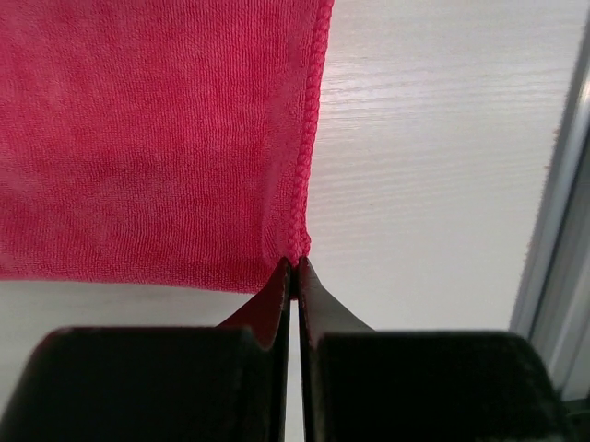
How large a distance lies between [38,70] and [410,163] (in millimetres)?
161

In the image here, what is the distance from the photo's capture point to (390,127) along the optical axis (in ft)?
0.547

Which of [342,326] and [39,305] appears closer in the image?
[342,326]

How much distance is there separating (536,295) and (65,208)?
271 mm

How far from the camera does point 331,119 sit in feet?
0.527

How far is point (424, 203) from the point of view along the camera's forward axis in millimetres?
185

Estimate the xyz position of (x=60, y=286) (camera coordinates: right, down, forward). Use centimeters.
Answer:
(-11.3, 3.2, 16.8)

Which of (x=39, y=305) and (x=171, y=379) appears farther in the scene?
(x=39, y=305)

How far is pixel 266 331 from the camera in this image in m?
0.078

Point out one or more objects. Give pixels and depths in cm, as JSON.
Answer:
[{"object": "pink towel", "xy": [138, 138], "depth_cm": 14.9}]

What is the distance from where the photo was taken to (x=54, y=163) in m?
0.148

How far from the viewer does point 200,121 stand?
0.150m

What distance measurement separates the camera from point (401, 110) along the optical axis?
0.165m

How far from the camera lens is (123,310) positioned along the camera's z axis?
0.178 m

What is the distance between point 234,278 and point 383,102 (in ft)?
0.343

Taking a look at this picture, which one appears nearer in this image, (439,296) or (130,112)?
(130,112)

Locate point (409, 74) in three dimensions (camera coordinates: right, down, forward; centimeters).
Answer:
(4.9, -6.4, 15.9)

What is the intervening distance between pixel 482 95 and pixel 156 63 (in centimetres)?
14.5
